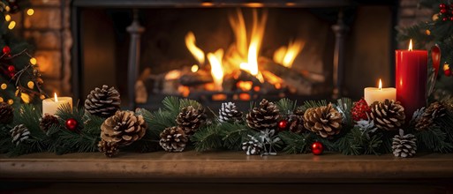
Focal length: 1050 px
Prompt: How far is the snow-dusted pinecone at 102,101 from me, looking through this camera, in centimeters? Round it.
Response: roughly 211 cm

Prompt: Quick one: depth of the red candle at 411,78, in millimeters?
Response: roughly 2089 mm

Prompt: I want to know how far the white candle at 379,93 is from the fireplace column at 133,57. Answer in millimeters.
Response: roughly 1589 mm

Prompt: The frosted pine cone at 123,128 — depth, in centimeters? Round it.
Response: roughly 204 cm

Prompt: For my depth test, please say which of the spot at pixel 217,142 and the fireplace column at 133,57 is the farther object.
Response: the fireplace column at 133,57

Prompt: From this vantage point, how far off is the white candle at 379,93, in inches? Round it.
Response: roughly 83 in

